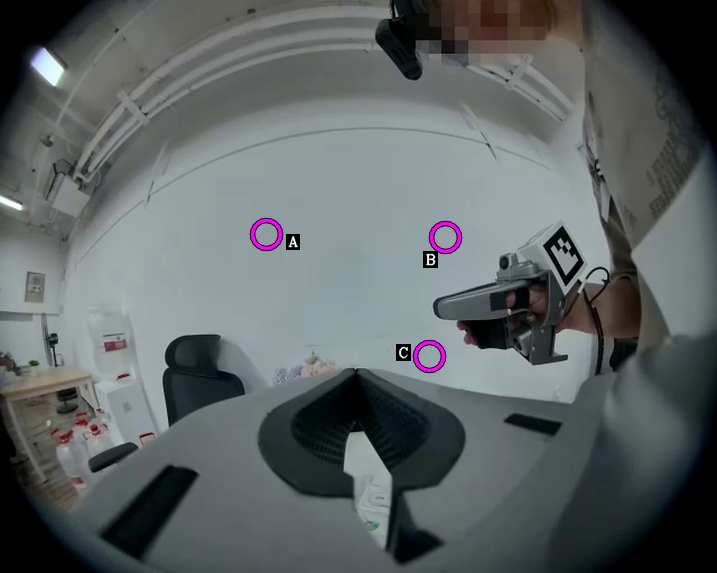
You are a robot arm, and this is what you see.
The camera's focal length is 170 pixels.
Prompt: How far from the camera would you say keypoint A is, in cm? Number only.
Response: 66.0

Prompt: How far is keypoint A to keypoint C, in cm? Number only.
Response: 85.8

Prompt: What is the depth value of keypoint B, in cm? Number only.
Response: 68.4

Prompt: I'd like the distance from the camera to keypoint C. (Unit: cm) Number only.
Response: 63.1

